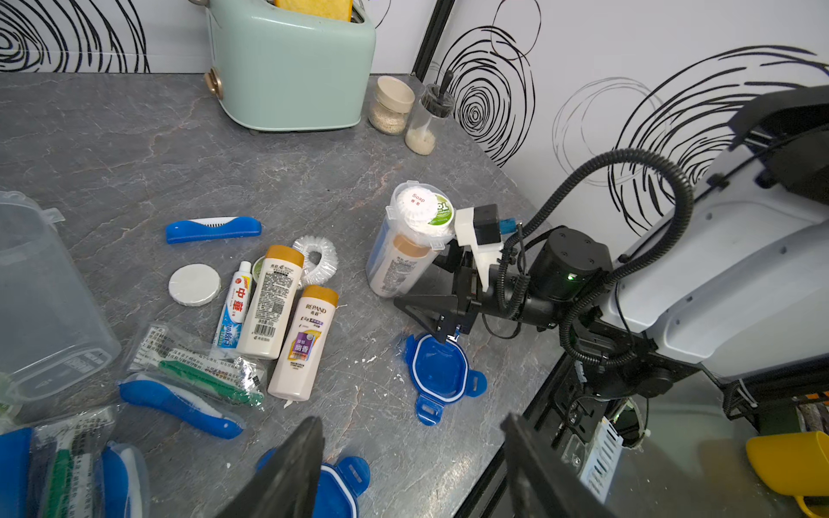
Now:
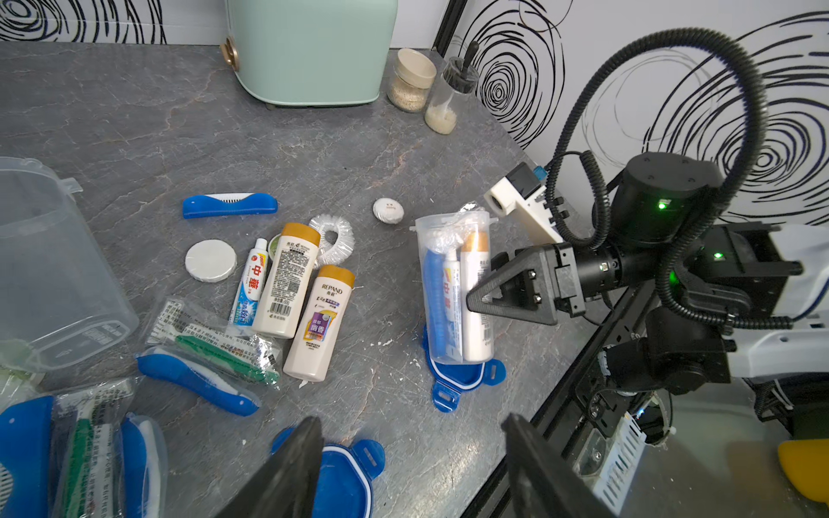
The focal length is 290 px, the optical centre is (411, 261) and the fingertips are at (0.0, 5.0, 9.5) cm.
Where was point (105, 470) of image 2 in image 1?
[85, 501]
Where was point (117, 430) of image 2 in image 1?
[98, 459]
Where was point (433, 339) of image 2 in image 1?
[416, 353]
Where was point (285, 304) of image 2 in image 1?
[269, 325]
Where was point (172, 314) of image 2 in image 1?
[155, 339]
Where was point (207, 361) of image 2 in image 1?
[190, 385]
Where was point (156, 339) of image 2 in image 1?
[139, 365]
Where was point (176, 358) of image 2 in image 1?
[160, 384]
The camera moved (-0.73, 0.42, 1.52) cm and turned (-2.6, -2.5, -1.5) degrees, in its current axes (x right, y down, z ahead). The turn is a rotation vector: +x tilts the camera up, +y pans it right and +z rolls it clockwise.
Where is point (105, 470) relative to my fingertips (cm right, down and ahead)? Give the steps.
Match in image 1: (85, 501)
Lens distortion: small
Without the rotation = (85, 501) rotated by (2.6, 2.5, 1.5) degrees = (117, 462)
Parallax in x = 117 - 105 = 12 px
Pixels from centre = 117 - 411 = -294 px
Depth = (focal length * move right - pixels from centre * move ahead) / parallax = (290 * (-0.73) - (-294) * 1.52) / 12 = (-211.7 - (-446.88)) / 12 = 235.18 / 12 = 19.6 cm
Right of the camera ≈ -20.8 cm
Down from the camera ≈ 13.2 cm
From the fingertips = (right, down, depth) - fingertips = (-20.8, 13.2, 19.6) - (0.0, 5.0, 9.5) = (-20.8, 8.2, 10.1) cm
If I closed now, would that point be between the fingertips? no
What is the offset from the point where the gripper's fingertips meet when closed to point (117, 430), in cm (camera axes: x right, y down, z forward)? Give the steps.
Match in image 1: (98, 459)
Lens distortion: small, but non-square pixels can throw off triangulation
Estimated depth ≈ 21.9 cm
Right of the camera ≈ -22.4 cm
Down from the camera ≈ 11.9 cm
From the fingertips = (right, down, depth) - fingertips = (-22.4, 11.9, 21.9) - (0.0, 5.0, 9.5) = (-22.4, 6.9, 12.4) cm
If I closed now, would that point be between the fingertips? no
